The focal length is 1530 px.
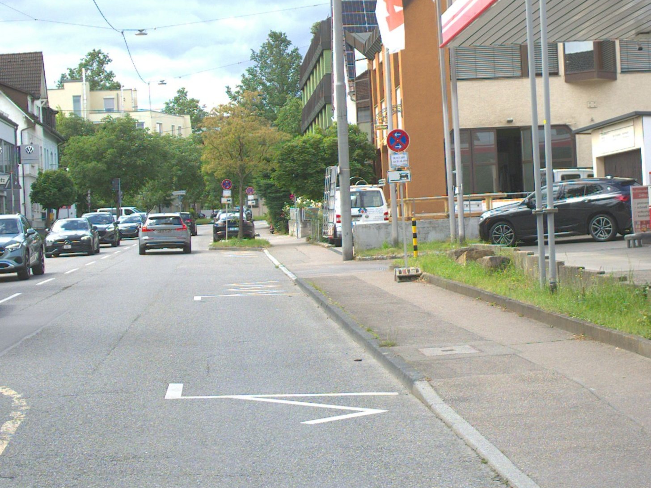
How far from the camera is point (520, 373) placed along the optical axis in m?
13.0

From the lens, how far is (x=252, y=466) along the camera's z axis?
30.6 feet

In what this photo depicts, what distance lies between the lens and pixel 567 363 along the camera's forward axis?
1342 centimetres

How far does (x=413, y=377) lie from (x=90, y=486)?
507cm

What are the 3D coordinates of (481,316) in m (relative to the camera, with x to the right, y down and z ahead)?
(1.93, 0.89, 18.98)

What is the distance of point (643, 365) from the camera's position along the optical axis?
1293 cm

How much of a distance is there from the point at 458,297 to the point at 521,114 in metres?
29.1

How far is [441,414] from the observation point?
454 inches

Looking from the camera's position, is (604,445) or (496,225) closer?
(604,445)

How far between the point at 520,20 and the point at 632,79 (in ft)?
89.3

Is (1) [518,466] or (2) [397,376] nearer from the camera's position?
(1) [518,466]

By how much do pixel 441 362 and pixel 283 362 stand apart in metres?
2.10

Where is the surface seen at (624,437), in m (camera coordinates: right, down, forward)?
(1.92, 1.23, 9.84)

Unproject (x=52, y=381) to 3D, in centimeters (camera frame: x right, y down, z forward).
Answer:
(-253, 127, 1421)

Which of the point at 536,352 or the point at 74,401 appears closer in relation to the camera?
the point at 74,401

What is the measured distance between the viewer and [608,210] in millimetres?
36767

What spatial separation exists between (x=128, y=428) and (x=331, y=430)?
146 cm

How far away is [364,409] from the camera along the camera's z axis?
11899mm

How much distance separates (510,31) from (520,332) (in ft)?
34.9

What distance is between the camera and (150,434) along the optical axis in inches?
421

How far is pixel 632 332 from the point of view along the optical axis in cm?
1425

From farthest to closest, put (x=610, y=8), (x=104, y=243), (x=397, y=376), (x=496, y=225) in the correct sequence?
(x=104, y=243)
(x=496, y=225)
(x=610, y=8)
(x=397, y=376)

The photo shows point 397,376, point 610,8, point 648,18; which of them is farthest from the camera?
point 648,18
